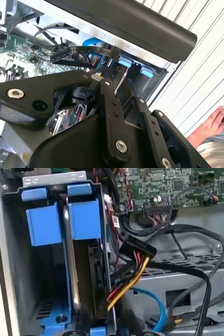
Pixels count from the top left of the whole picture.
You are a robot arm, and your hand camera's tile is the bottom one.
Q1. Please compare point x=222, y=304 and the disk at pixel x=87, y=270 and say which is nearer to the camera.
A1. disk at pixel x=87, y=270

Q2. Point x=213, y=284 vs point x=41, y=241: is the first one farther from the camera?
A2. Yes.

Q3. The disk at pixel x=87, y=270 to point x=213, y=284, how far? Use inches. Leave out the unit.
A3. 5.3

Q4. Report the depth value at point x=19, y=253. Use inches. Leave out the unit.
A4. 8.1

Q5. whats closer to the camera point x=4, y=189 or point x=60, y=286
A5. point x=4, y=189

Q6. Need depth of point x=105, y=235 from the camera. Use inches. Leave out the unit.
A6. 7.6

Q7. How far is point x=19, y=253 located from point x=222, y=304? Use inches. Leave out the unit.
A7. 7.8

